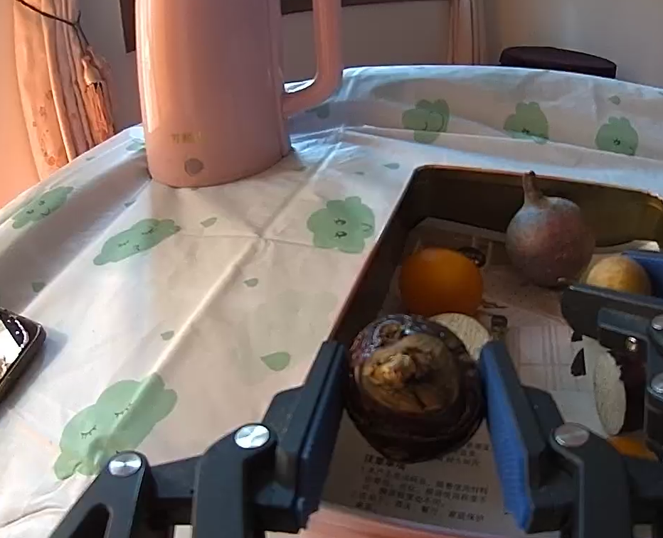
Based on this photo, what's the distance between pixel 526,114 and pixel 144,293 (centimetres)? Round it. 36 centimetres
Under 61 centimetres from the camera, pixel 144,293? yes
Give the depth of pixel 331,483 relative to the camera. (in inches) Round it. 6 inches
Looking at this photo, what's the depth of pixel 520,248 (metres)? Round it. 0.20 metres
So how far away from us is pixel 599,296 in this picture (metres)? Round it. 0.12 metres
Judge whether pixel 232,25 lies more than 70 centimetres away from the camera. no
